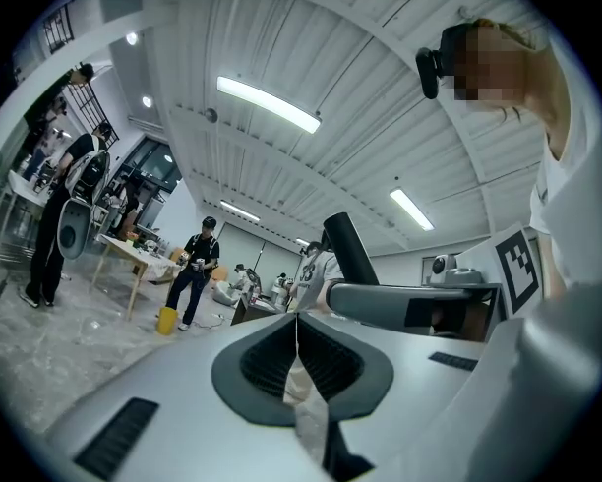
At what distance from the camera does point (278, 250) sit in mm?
5425

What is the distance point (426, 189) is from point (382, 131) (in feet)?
3.885

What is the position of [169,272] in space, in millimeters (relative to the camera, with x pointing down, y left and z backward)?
(475, 1929, -1713)

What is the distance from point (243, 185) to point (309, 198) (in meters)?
1.599

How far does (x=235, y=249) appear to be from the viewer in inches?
197.47

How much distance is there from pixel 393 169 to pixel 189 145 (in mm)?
3693

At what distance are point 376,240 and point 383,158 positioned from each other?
2.565 m

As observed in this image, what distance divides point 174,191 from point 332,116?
547.3 centimetres

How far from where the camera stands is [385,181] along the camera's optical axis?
6.615ft

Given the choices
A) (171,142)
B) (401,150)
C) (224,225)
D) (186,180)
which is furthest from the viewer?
(224,225)

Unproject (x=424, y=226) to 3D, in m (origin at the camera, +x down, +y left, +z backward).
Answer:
(-0.238, -2.071, -2.086)

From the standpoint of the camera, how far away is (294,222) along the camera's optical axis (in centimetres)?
412.2

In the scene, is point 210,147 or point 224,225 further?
point 224,225

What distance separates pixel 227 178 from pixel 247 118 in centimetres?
179.9

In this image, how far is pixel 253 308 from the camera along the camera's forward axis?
146.2 cm

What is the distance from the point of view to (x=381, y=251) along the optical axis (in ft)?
13.062

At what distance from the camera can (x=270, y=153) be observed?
2.008 m

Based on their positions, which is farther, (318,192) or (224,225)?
(224,225)

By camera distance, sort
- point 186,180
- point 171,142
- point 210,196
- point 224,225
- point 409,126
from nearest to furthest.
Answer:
point 409,126
point 171,142
point 186,180
point 210,196
point 224,225

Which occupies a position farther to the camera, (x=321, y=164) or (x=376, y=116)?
(x=321, y=164)

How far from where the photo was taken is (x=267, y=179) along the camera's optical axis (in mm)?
2828

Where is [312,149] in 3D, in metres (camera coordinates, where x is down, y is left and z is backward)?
(-1.309, -0.169, -1.908)

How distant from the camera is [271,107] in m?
1.171
